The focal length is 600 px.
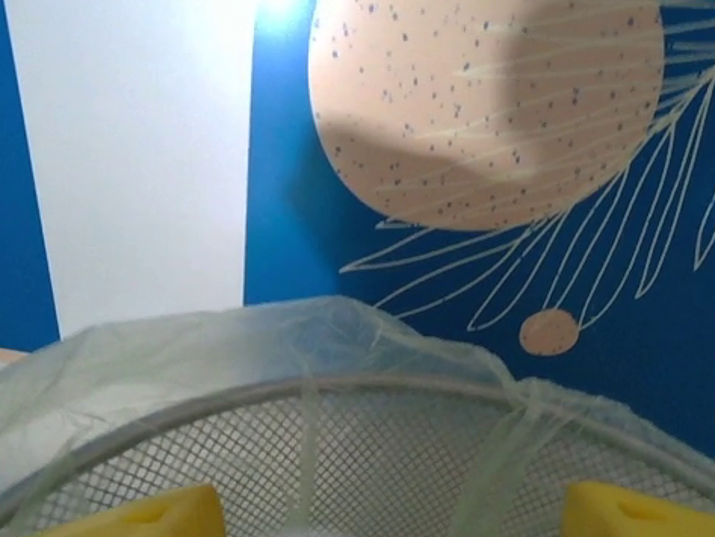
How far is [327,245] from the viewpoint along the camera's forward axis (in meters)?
0.346

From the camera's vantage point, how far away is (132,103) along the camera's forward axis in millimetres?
318

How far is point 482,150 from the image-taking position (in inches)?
12.11

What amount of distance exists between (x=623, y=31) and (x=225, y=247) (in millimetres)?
237

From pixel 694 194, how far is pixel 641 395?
0.451 ft

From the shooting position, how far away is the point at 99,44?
1.001 feet

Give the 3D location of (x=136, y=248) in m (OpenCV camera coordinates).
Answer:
(-0.132, -0.012, 0.362)

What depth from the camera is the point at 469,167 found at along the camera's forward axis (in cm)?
31.3

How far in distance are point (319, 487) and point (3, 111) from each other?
0.877 feet

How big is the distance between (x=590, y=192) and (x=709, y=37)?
0.088 metres

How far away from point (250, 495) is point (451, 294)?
186 mm

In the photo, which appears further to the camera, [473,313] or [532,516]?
[473,313]

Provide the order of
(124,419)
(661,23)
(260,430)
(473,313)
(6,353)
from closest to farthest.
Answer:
(124,419)
(260,430)
(661,23)
(473,313)
(6,353)

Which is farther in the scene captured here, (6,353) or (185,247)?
(6,353)

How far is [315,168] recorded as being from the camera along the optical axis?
0.324m

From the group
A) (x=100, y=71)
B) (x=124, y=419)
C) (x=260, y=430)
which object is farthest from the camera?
(x=100, y=71)

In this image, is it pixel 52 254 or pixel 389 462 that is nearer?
pixel 389 462

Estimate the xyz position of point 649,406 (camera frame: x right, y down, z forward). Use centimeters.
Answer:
(19.0, 8.9, 37.4)

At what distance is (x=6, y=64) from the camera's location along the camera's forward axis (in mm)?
316

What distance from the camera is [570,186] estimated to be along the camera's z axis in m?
0.311

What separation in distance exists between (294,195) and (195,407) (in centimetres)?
17.6

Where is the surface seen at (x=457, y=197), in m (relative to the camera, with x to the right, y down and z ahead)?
(0.054, -0.038, 0.322)

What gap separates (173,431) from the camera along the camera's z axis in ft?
0.574
